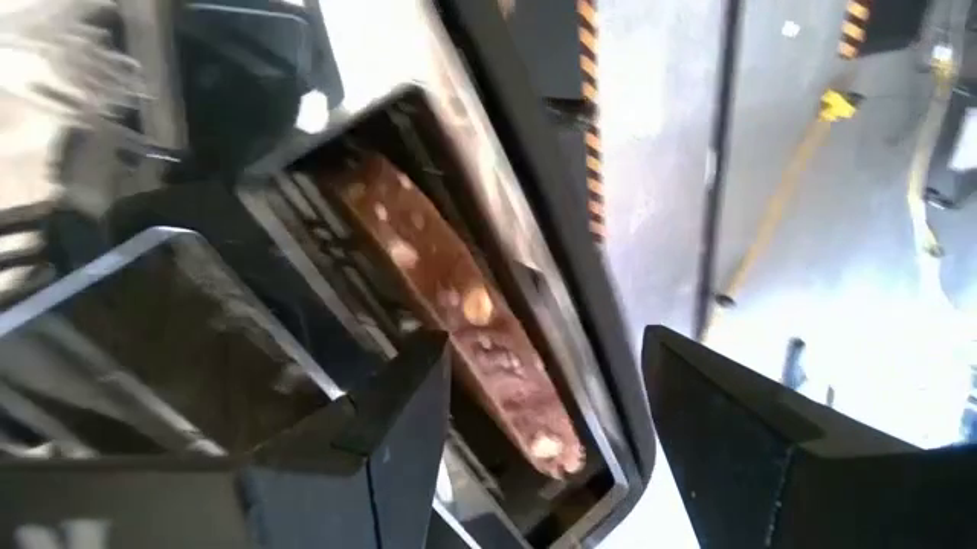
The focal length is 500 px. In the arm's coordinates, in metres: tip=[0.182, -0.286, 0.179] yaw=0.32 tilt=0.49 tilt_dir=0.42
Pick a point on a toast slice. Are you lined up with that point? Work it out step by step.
Toast slice: pixel (457, 343)
Spot straight below the gripper: (518, 342)
Gap right in the image: about -0.015 m
Gap up in the image: about 0.003 m
Image right, in the arm's axes = (cos(yaw), sin(yaw)) = (cos(0.32), sin(0.32)) = (0.949, 0.315)
Image up, in the arm's axes = (-sin(yaw), cos(yaw)) = (-0.315, 0.949)
Move = gap right * image right + gap up * image up = -0.015 * (0.949, 0.315) + 0.003 * (-0.315, 0.949) = (-0.015, -0.002) m
Target = tip + move = (0.182, -0.286) + (-0.015, -0.002) = (0.167, -0.288) m
Distance to move = sqrt((-0.015)^2 + (-0.002)^2) = 0.015 m
Lined up (within 0.02 m)? 0.015 < 0.02, so yes
